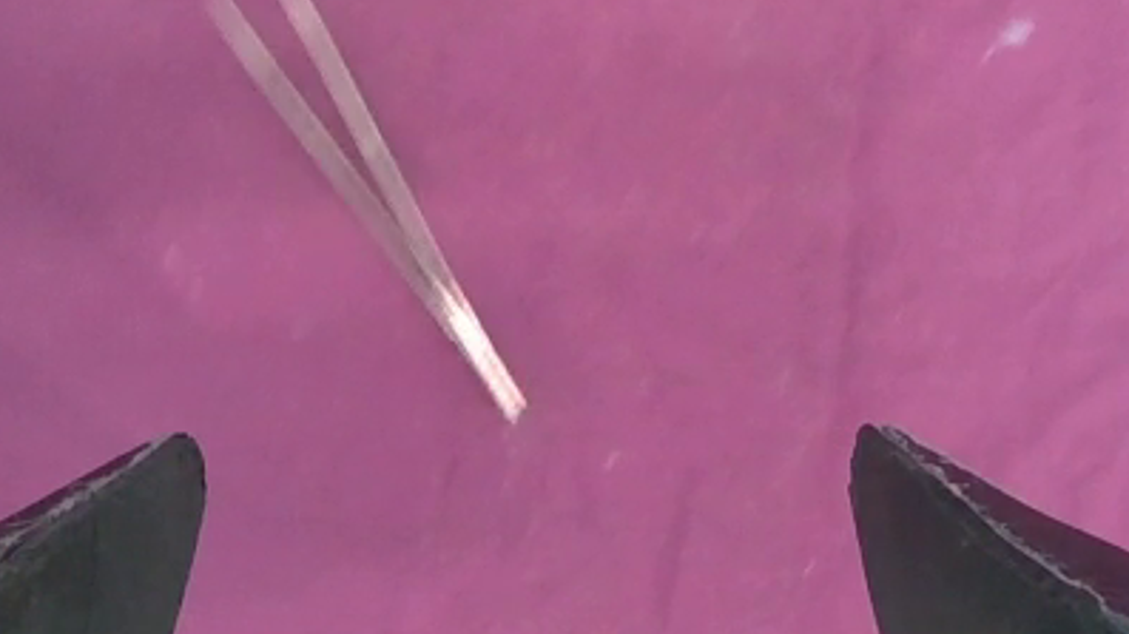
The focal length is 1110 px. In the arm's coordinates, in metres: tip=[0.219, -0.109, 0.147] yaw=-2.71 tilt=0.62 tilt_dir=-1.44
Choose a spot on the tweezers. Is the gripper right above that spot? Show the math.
Tweezers: pixel (385, 208)
Going straight down, the gripper lands at: (436, 222)
Gap right in the picture ≈ -0.013 m
Gap up in the picture ≈ 0.004 m
Picture right, in the arm's axes = (cos(yaw), sin(yaw)) = (cos(-2.71), sin(-2.71)) = (-0.908, -0.418)
Picture up, in the arm's axes = (-sin(yaw), cos(yaw)) = (0.418, -0.908)
Move = gap right × picture right + gap up × picture up = -0.013 × (-0.908, -0.418) + 0.004 × (0.418, -0.908) = (0.013, 0.002) m
Target = tip + move = (0.219, -0.109) + (0.013, 0.002) = (0.232, -0.107) m
Distance to move = √(0.013² + 0.002²) = 0.013 m
Lined up (within 0.02 m)? 0.013 < 0.02, so yes
